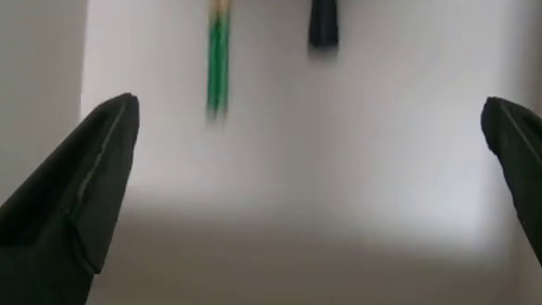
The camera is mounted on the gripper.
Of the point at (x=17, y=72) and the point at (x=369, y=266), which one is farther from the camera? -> point at (x=369, y=266)
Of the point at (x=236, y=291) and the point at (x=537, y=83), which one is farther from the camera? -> point at (x=236, y=291)
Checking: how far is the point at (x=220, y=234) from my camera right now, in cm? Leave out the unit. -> 35.0
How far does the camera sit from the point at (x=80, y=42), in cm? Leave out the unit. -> 33.3
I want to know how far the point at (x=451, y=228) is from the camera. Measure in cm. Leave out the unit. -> 33.3
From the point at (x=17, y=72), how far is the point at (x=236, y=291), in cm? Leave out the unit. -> 21.4
